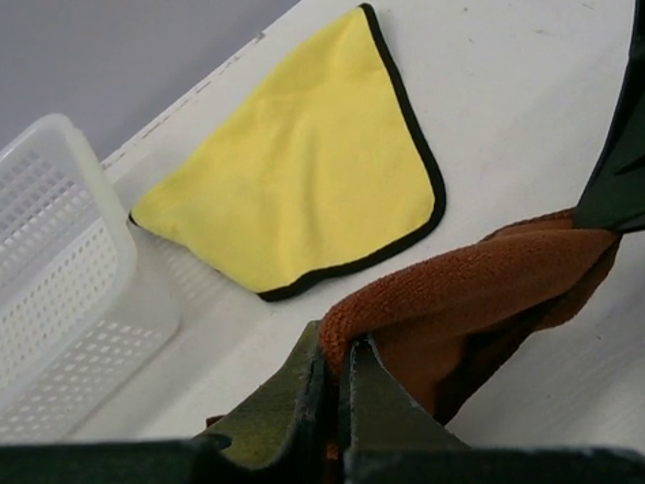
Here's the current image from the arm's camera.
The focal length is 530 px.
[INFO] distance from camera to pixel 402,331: 140 millimeters
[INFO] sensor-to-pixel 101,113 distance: 616 millimeters
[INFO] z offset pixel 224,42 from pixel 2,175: 98 millimeters
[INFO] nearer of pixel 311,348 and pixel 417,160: Pixel 311,348
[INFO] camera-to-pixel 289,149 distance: 494 millimeters
